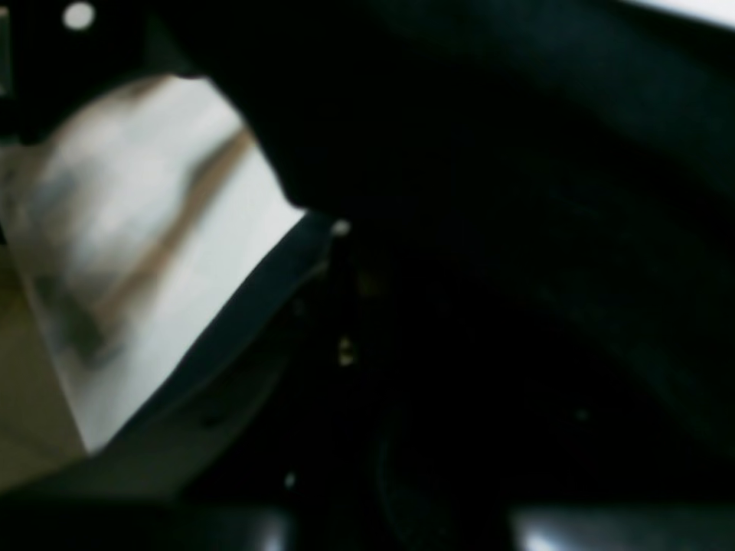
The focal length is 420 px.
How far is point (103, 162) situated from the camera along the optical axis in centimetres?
19.1

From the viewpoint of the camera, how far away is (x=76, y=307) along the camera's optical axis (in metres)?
0.180

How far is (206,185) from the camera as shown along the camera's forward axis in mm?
178

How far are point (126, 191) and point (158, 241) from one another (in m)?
0.028

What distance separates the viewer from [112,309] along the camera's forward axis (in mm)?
176

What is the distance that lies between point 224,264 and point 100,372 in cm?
6.4

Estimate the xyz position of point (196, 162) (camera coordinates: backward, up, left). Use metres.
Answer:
(-0.181, 0.047, 0.070)

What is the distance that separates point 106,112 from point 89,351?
10.5 cm

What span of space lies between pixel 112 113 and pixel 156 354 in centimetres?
11.1

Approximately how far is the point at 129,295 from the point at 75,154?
73 millimetres

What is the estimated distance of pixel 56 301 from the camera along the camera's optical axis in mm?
183

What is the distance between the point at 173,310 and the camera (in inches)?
6.67

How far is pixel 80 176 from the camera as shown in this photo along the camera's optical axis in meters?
0.193

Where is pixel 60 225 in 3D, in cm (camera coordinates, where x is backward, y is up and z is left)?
(-18.9, 2.1, 13.0)

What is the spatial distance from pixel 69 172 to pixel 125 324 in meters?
0.077

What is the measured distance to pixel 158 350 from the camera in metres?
0.167

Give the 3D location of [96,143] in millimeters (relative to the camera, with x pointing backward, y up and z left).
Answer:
(-194, 58, 118)

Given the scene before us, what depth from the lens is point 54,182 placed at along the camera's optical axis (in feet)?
0.640
